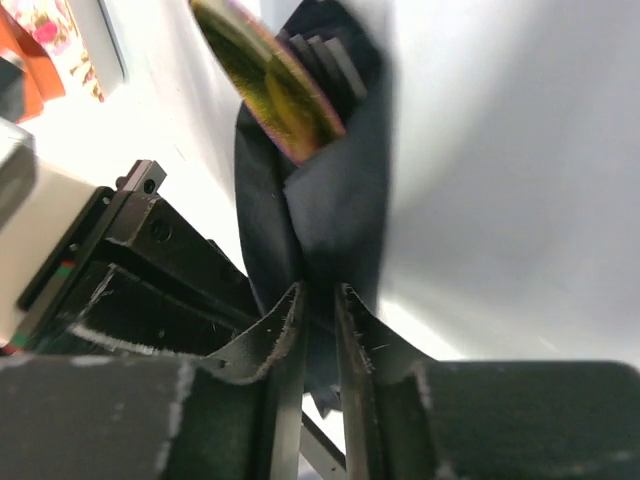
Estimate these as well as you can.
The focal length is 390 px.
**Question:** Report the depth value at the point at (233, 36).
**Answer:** 9.8 cm.

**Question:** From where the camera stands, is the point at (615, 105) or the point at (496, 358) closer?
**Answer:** The point at (615, 105).

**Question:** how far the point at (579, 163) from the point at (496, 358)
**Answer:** 7.1 cm.

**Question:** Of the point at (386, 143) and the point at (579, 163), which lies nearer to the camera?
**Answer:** The point at (579, 163).

